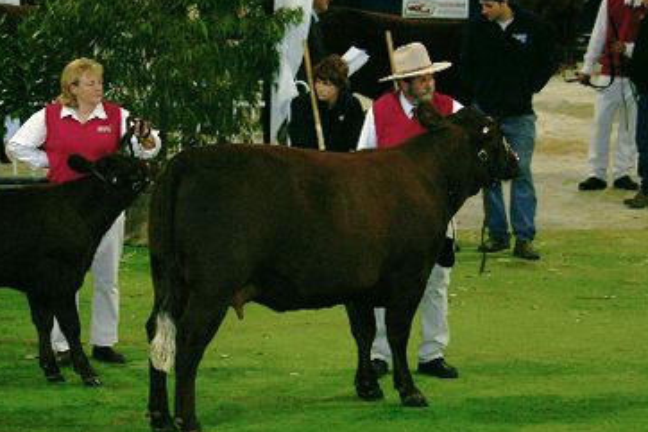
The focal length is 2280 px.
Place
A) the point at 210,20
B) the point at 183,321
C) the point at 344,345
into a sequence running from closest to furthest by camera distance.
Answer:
1. the point at 183,321
2. the point at 344,345
3. the point at 210,20

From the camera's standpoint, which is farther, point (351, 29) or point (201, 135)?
point (351, 29)

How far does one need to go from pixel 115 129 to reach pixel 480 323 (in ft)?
9.60

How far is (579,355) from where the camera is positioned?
12.8 meters

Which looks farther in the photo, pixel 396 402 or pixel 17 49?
pixel 17 49

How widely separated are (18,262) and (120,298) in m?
3.05

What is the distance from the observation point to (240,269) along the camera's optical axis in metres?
10.4

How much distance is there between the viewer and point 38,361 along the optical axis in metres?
12.3

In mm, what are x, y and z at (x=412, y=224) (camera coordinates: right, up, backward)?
(429, -43, -11047)

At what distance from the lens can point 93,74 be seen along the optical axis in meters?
11.9

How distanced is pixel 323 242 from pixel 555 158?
1114 centimetres

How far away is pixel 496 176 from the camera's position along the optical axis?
11.6 metres

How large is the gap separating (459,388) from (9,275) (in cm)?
237

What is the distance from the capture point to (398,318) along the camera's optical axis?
1112cm

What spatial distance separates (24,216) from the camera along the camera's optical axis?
37.8 ft

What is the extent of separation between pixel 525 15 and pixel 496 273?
196cm

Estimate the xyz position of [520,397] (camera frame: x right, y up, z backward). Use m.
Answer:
(0.98, -0.91, -11.48)

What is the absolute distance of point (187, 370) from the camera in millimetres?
10320

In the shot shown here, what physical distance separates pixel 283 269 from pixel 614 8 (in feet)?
30.9

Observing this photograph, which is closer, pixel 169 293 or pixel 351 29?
pixel 169 293

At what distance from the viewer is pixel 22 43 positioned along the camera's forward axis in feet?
54.2

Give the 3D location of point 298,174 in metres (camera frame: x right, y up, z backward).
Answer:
(-0.12, 0.19, -10.63)

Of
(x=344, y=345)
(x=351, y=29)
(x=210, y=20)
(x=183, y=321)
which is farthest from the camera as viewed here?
(x=351, y=29)
